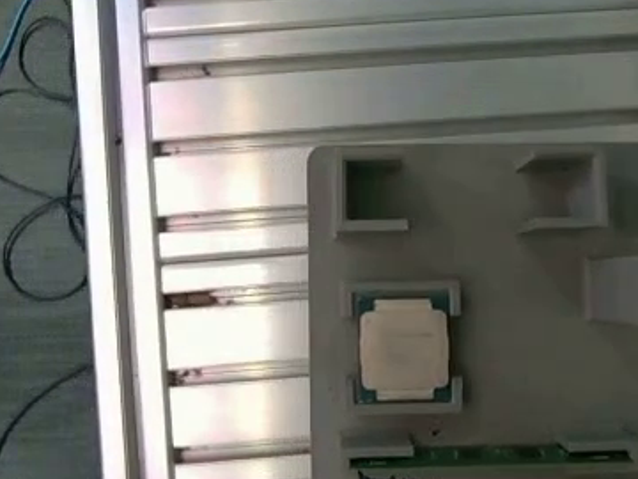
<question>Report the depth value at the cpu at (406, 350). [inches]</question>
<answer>13.4 in</answer>
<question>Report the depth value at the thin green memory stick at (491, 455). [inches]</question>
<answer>13.5 in</answer>
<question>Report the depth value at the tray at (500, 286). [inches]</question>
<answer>14.0 in</answer>
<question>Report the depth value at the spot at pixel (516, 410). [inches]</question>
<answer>13.9 in</answer>
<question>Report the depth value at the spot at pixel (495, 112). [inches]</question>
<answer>14.5 in</answer>
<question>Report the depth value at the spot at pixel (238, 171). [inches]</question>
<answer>14.5 in</answer>
